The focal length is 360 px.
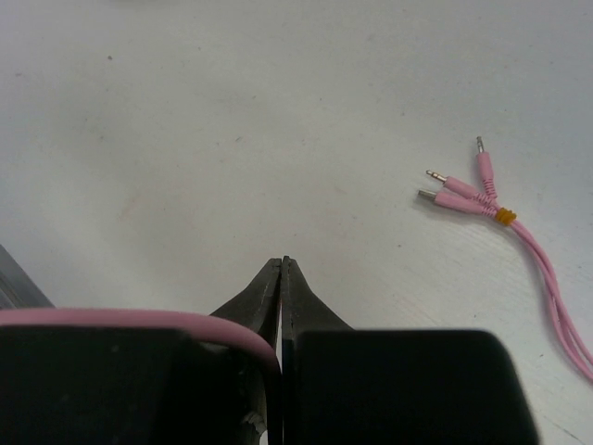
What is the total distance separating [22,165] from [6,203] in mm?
42

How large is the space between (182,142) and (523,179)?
27.7cm

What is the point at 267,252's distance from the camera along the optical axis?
0.274 m

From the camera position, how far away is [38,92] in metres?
0.395

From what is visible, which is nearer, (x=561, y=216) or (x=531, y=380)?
(x=531, y=380)

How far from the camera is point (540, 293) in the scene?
0.740 ft

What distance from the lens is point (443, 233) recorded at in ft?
0.825

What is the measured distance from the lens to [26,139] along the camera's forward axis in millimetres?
373

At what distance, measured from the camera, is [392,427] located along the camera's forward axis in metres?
0.030

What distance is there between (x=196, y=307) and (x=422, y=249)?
0.168m

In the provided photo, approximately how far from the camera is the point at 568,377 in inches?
8.16

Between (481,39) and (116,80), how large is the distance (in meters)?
0.352

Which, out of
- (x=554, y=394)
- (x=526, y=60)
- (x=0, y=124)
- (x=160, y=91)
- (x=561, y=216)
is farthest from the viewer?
(x=0, y=124)

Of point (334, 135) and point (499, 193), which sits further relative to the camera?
point (334, 135)

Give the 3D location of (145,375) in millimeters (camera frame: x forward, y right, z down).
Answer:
(32, -13, 13)

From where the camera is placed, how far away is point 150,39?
387 mm

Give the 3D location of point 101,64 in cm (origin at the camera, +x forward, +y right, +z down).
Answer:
(39.0, -21.2, -17.8)

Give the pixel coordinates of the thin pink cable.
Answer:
(112, 318)
